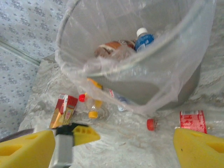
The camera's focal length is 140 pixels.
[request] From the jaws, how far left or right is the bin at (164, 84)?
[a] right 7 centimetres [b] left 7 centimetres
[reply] a
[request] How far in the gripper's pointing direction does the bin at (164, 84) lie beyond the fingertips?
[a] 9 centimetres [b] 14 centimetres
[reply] a
